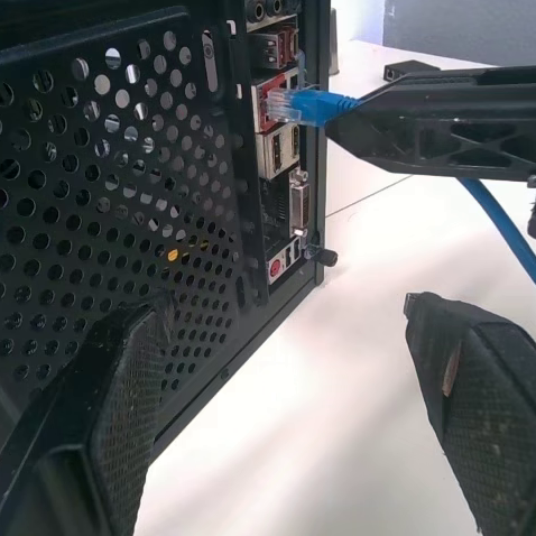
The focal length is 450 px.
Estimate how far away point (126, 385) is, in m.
0.072
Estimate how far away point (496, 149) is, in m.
0.113
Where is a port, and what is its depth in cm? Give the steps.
Position in the image: (277, 155)
Opposite edges: (277, 127), (277, 174)
Size in pixels = 174 - 127 = 47 px
True size ≈ 2.0 cm
Distance = focal length * true size / size in pixels = 450 * 2.0 / 47 = 19.1 cm
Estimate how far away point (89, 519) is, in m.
0.062
